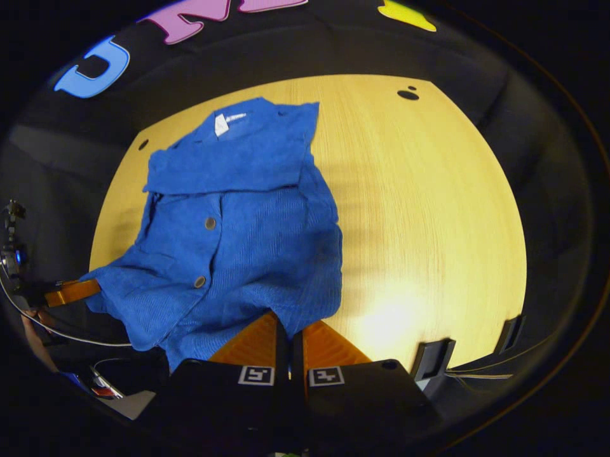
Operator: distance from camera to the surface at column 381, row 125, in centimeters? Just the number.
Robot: 33
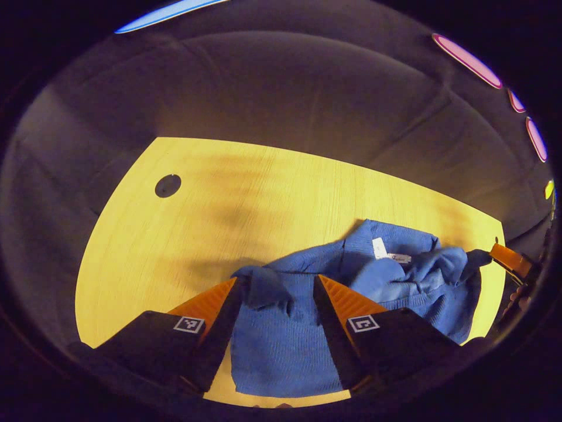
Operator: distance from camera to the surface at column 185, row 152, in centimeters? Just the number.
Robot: 35
